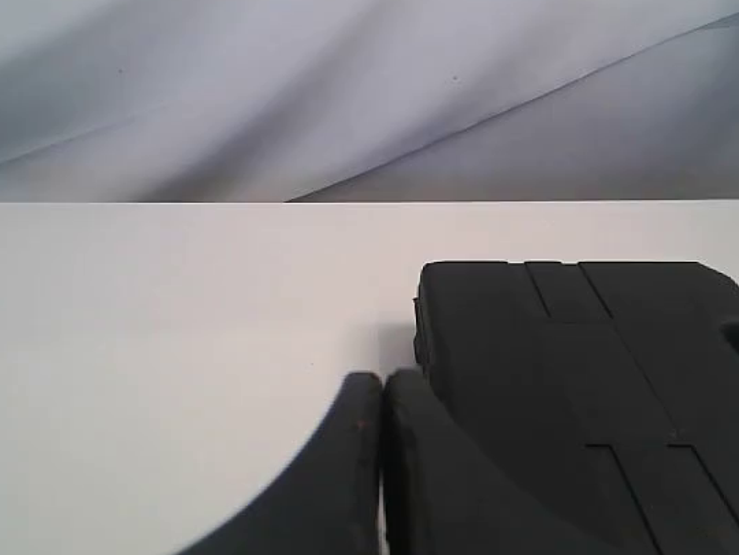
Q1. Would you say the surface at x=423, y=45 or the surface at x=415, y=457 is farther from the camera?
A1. the surface at x=423, y=45

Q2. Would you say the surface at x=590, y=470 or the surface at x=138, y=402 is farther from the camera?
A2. the surface at x=138, y=402

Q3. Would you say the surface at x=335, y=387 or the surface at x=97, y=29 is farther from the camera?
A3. the surface at x=97, y=29

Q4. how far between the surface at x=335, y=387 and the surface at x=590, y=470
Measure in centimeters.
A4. 18.0 cm

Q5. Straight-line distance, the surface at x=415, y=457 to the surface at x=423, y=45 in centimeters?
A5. 84.9 cm

